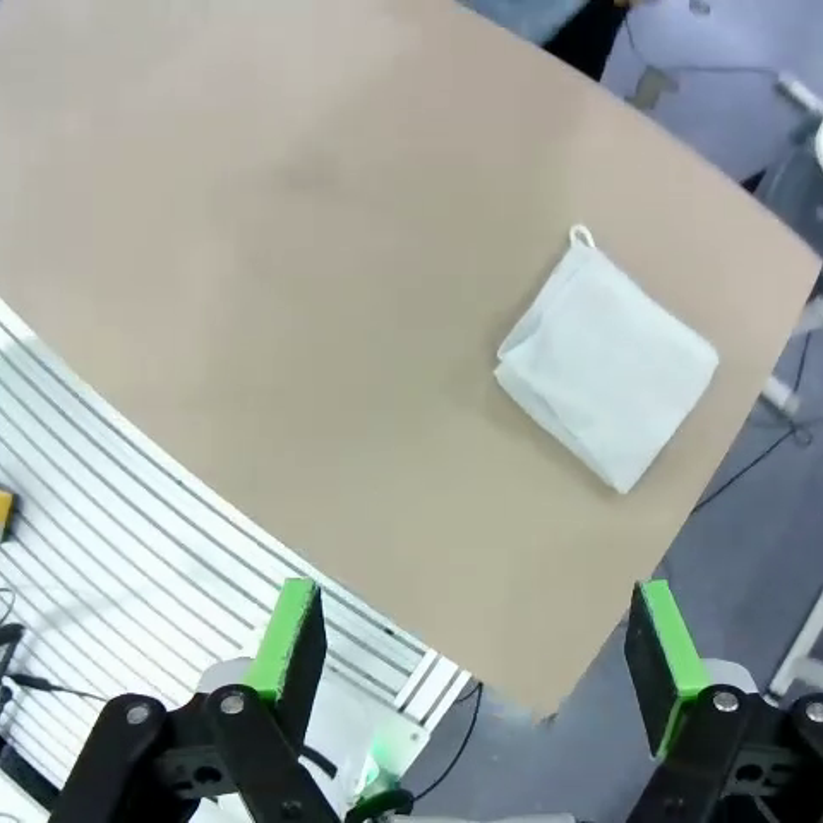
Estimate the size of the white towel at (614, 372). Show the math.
True size ≈ 18.3 cm
Edge pixels: (534, 302), (676, 426)
Size in pixels = √((676 - 534)² + (426 - 302)²) = 189 px
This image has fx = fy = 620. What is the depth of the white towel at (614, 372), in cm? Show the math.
Distance from the camera = focal length · true size / size in pixels = 620 · 18.3 / 189 = 60.0 cm
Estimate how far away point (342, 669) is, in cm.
67.8
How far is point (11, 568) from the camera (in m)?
0.64
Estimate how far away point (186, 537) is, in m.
0.67
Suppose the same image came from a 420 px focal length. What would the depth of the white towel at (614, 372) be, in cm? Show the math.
Distance from the camera = focal length · true size / size in pixels = 420 · 18.3 / 189 = 40.7 cm
